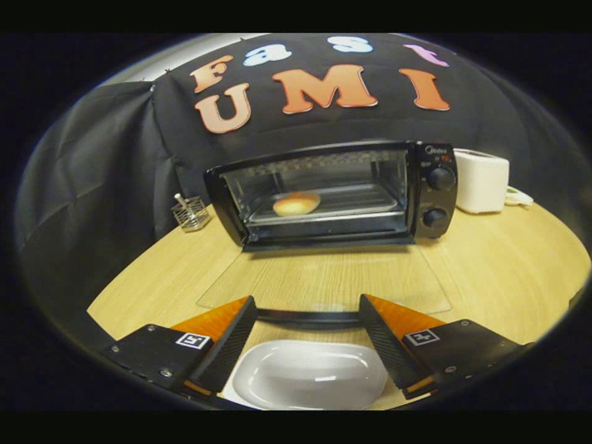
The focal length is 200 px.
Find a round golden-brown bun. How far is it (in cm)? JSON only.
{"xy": [296, 203], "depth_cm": 35.8}
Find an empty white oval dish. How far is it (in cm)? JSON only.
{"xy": [311, 373], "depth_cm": 15.1}
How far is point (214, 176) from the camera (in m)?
0.300
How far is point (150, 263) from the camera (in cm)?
45.1
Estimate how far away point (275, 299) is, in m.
0.267
